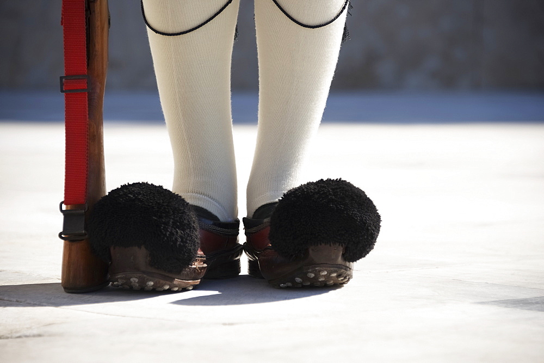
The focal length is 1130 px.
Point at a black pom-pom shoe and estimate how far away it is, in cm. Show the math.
Location: (312, 235)
Edge pixels: (249, 262), (376, 209)
Apparent size = sqrt((376 - 249)^2 + (262 - 209)^2) = 138 px
Actual size: about 19.5 cm
Distance = focal length * actual size / apparent size = 1130 * 19.5 / 138 = 159.7 cm
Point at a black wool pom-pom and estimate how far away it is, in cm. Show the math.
Location: (146, 225)
Edge pixels: (92, 211), (198, 239)
Apparent size = sqrt((198 - 92)^2 + (239 - 211)^2) = 110 px
Actual size: about 15.1 cm
Distance = focal length * actual size / apparent size = 1130 * 15.1 / 110 = 155.1 cm
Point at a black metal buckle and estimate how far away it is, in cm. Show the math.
Location: (73, 224)
Edge pixels: (63, 200), (74, 241)
Apparent size = sqrt((74 - 63)^2 + (241 - 200)^2) = 42 px
Actual size: about 5.9 cm
Distance = focal length * actual size / apparent size = 1130 * 5.9 / 42 = 158.7 cm
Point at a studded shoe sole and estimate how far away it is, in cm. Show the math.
Location: (306, 268)
Edge pixels: (249, 269), (352, 266)
Apparent size = sqrt((352 - 249)^2 + (269 - 266)^2) = 103 px
Actual size: about 14.6 cm
Distance = focal length * actual size / apparent size = 1130 * 14.6 / 103 = 160.2 cm
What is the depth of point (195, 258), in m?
1.602
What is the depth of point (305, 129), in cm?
171.7
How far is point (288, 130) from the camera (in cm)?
170.6
